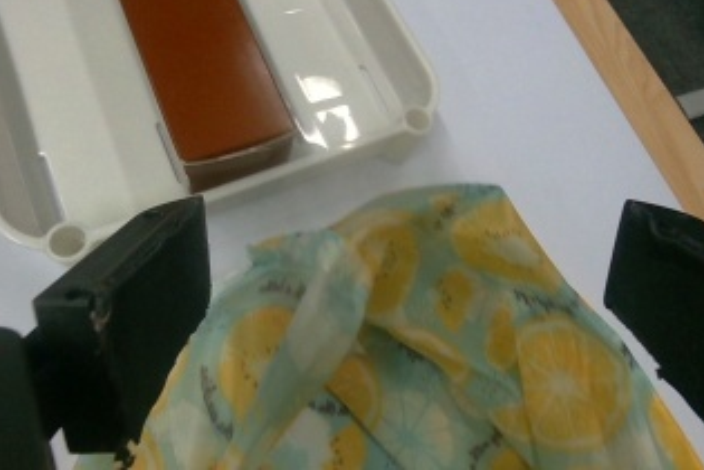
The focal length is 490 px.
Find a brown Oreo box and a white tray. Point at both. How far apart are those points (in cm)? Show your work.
Brown Oreo box: pixel (191, 48), depth ≈ 20.1 cm
White tray: pixel (1, 101), depth ≈ 22.5 cm
Gap in the image plane ≈ 9.9 cm
Depth gap = 22.5 - 20.1 = 2.4 cm
Total distance = √(gap in the image plane² + depth gap²) = √(9.9² + 2.4²) = 10.2 cm
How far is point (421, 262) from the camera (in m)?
0.219
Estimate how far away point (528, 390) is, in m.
0.203
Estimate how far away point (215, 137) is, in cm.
19.0
